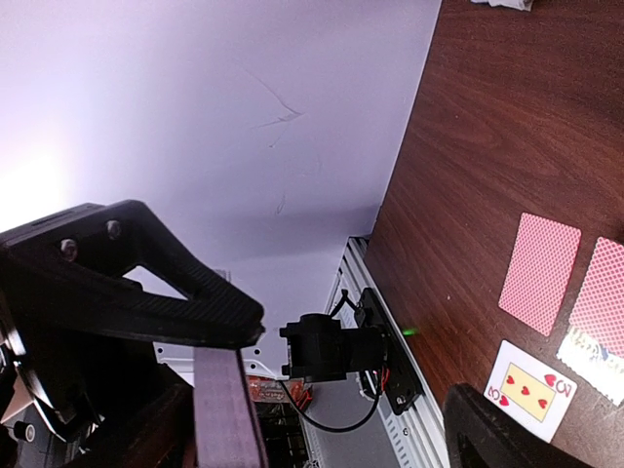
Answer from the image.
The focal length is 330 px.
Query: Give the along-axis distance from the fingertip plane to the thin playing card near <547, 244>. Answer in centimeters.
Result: Approx. 13.6 centimeters
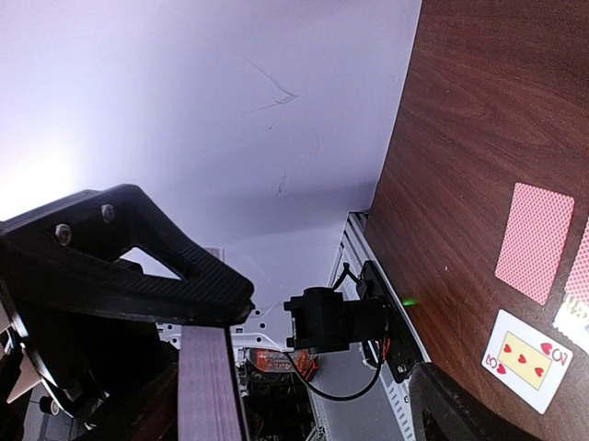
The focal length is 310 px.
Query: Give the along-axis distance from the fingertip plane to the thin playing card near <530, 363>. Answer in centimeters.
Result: Approx. 6.5 centimeters
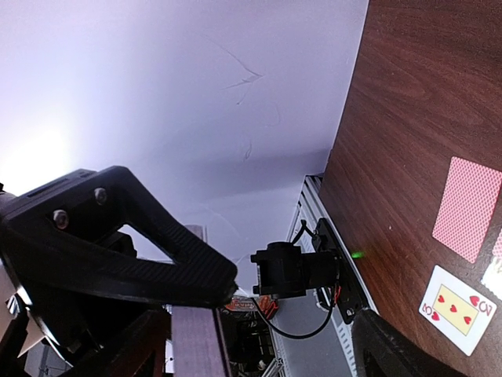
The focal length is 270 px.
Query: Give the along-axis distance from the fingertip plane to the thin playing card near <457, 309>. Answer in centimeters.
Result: Approx. 6.4 centimeters
